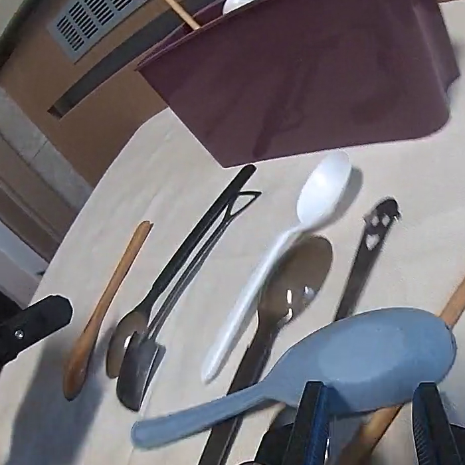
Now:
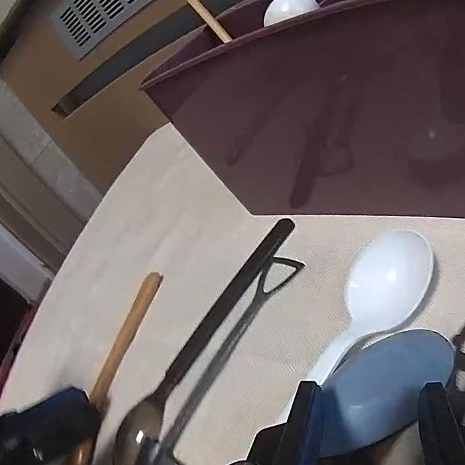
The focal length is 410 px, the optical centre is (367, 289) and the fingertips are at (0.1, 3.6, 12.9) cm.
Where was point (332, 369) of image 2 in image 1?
[277, 252]
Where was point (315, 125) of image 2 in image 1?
[275, 96]
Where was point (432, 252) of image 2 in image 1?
[351, 164]
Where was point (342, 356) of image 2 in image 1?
[286, 243]
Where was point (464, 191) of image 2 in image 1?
[378, 125]
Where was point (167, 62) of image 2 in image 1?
[155, 50]
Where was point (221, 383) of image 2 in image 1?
[195, 281]
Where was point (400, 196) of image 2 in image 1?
[336, 137]
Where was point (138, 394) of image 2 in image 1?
[129, 308]
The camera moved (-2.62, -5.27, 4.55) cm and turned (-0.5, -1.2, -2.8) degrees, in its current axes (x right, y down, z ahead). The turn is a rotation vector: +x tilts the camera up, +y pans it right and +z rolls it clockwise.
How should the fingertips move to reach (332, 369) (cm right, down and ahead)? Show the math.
Same point in image 1: (277, 252)
Lens distortion: small
Corrected for the turn = (277, 252) rotated by (0.5, 1.2, 2.8) degrees = (288, 244)
Parallax in y = 244 - 369 = -125 px
Pixels from centre = 244 - 289 = -45 px
Depth = (focal length · move down - pixels from centre · move ahead) / parallax = (410 · (-5.27) - (-45) · 4.55) / (-125) = (-2160.7 - (-204.75)) / (-125) = -1955.95 / (-125) = 15.6 cm
Right of the camera = (x - centre x) · depth / focal length = (332 - 367) · 15.6 / 410 = -1.3 cm
Down from the camera = (y - centre y) · depth / focal length = (369 - 289) · 15.6 / 410 = 3.0 cm
From the fingertips = (right, down, depth) - fingertips = (-1.3, 3.0, 15.6) - (0.1, 3.6, 12.9) = (-1.4, -0.6, 2.7) cm
Between the fingers? no
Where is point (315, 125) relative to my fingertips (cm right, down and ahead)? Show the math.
Same point in image 1: (275, 96)
Lens distortion: too large to triangulate
Estimated depth ≈ 15.4 cm
Right of the camera ≈ -2.1 cm
Down from the camera ≈ -6.6 cm
From the fingertips = (right, down, depth) - fingertips = (-2.1, -6.6, 15.4) - (0.1, 3.6, 12.9) = (-2.2, -10.2, 2.5) cm
Between the fingers? no
